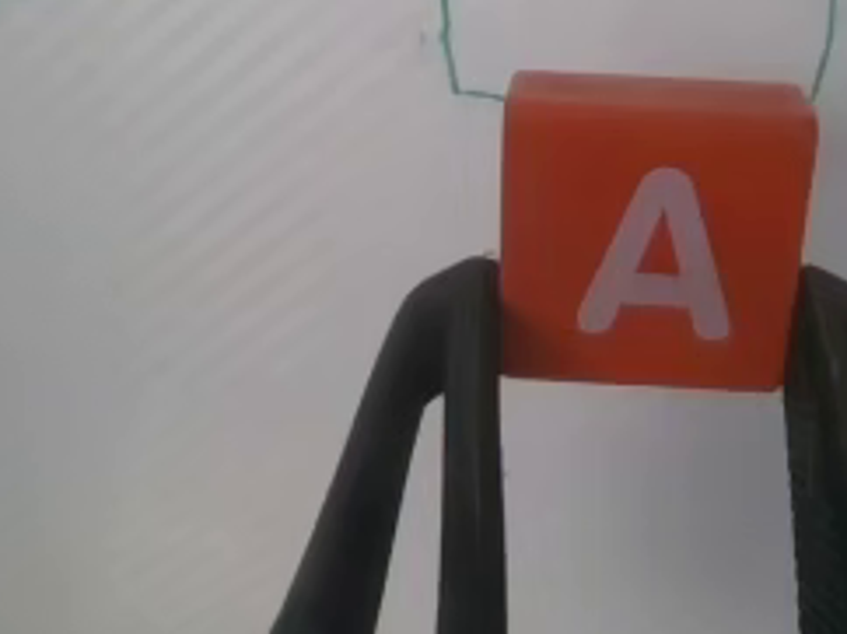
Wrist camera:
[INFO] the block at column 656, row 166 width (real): 1.2in.
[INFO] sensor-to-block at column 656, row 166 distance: 4.4in.
